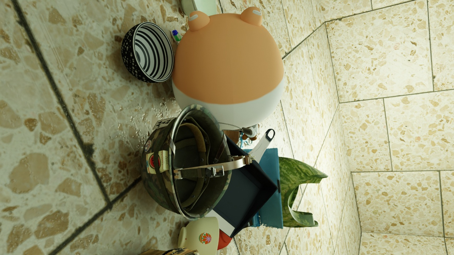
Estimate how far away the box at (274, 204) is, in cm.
95.3
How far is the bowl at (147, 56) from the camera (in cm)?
66.8
